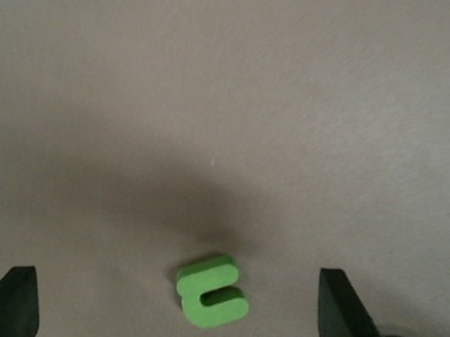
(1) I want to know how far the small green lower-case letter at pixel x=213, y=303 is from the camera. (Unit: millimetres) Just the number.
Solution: 180
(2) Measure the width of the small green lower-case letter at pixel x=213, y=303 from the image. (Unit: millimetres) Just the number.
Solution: 20
